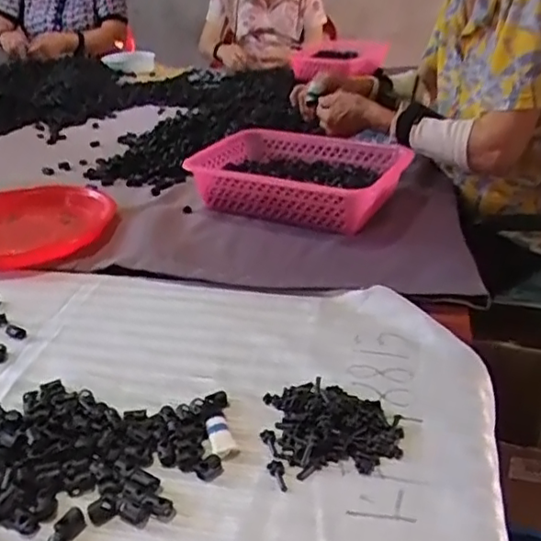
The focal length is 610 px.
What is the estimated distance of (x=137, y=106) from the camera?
126.3cm

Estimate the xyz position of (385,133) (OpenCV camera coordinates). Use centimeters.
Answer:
(15.0, -17.9, 79.3)

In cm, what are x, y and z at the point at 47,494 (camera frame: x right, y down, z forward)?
(-16.2, 16.2, 44.5)

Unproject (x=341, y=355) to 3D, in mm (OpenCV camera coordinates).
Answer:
(66, 80, 570)

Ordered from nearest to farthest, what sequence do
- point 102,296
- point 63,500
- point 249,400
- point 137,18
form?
point 63,500
point 249,400
point 102,296
point 137,18

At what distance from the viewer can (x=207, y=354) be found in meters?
0.59

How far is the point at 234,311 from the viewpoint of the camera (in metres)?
0.65

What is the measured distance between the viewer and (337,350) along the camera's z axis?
22.81 inches

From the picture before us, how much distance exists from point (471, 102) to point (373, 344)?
304 millimetres

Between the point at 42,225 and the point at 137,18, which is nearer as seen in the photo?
the point at 42,225

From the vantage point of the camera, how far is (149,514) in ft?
1.41

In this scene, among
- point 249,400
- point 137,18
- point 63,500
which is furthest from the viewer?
point 137,18

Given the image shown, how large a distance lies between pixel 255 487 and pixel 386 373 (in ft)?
0.52

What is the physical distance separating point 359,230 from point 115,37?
3.981 ft

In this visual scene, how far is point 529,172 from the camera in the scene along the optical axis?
0.71 meters

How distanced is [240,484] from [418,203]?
0.41m

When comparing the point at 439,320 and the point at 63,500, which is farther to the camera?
the point at 439,320

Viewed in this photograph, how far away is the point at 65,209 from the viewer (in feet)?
2.78

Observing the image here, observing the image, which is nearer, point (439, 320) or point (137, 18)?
point (439, 320)

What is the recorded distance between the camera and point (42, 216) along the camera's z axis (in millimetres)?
840

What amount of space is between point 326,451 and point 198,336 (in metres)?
0.20

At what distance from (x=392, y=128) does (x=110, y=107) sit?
0.72 metres

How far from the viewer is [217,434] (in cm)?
48.8
